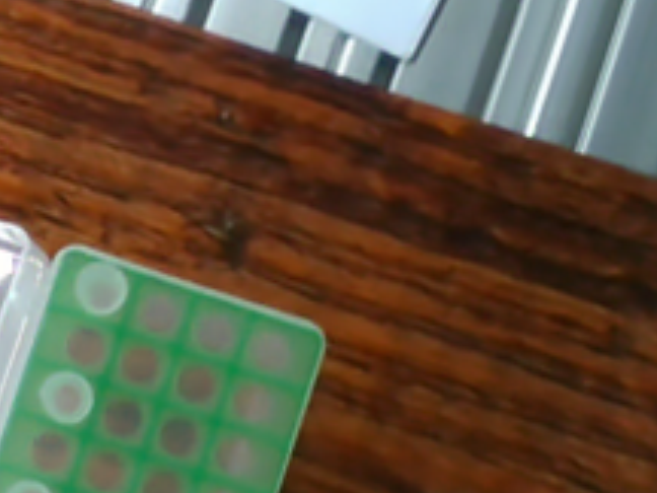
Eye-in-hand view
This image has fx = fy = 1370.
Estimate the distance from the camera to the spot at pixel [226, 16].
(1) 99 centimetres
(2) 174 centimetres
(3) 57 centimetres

(3)

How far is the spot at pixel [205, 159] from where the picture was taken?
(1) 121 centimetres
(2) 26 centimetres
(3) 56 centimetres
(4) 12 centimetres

(3)

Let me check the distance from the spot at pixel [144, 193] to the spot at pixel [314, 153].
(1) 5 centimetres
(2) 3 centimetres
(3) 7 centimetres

(3)

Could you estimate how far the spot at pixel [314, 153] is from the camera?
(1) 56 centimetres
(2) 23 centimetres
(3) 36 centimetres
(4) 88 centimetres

(1)

